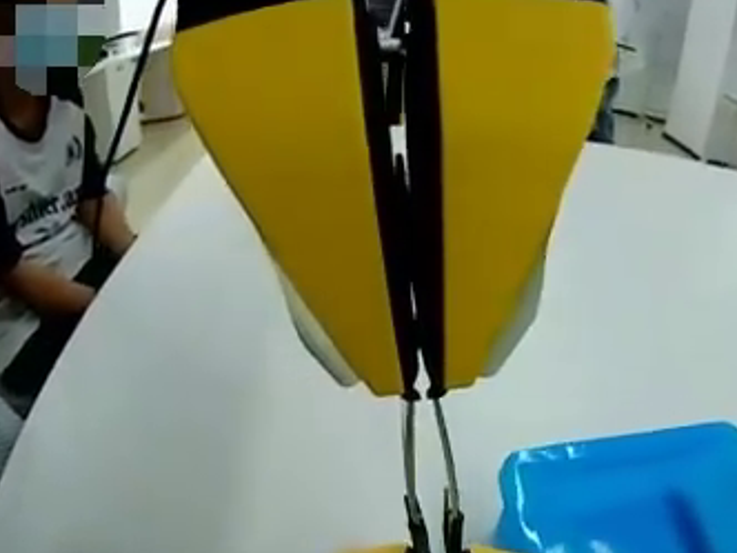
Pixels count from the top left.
Operator: Find the depth of the tweezers near (431, 469).
[A] 21.3 cm [B] 10.8 cm
Robot: A
Operator: Roughly how much farther back than point (709, 500) is point (103, 229)?
[A] 21.1 cm [B] 66.8 cm [C] 37.5 cm
Robot: B
Operator: what is distance of point (156, 491) to the camera
[A] 12.5 cm [B] 20.2 cm
Robot: B
Operator: Depth estimate for point (598, 516), please.
[A] 17.9 cm [B] 1.7 cm [C] 3.7 cm [D] 8.2 cm
Robot: A
